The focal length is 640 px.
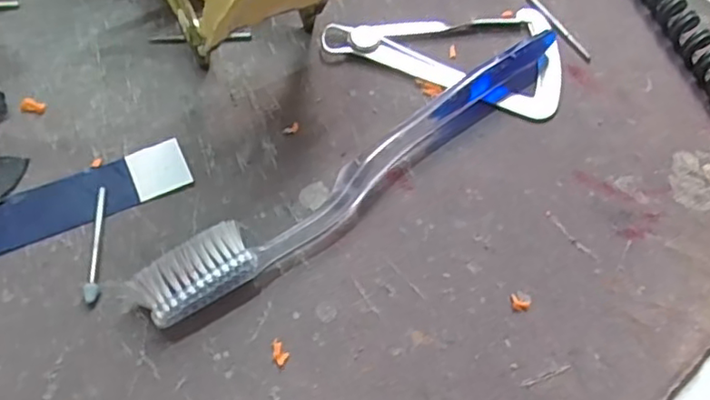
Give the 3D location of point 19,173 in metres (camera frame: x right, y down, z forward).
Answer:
(-0.117, -0.009, 0.223)

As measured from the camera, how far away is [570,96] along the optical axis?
26.0 centimetres

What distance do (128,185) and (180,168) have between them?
1.9 centimetres

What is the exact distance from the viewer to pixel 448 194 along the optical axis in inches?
9.11

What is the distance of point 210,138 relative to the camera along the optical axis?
0.237m

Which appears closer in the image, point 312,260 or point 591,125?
point 312,260

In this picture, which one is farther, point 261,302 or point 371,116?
point 371,116

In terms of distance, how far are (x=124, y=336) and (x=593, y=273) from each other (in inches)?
6.03

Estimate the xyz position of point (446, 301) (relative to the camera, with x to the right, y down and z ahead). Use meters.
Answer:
(0.030, 0.033, 0.208)

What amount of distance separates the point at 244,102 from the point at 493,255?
0.111 m

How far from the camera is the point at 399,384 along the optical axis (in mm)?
193

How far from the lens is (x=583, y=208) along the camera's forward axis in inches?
9.08

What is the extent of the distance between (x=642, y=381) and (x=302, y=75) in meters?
0.164

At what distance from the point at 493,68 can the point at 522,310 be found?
9.6 centimetres

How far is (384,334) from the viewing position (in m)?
0.201

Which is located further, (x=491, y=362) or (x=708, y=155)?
(x=708, y=155)

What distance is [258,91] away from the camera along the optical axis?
25.1cm

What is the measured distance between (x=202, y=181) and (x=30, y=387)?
0.275 ft

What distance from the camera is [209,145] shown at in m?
0.235

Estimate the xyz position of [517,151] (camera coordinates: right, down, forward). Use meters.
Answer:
(0.062, -0.019, 0.244)

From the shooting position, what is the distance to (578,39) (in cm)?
27.9
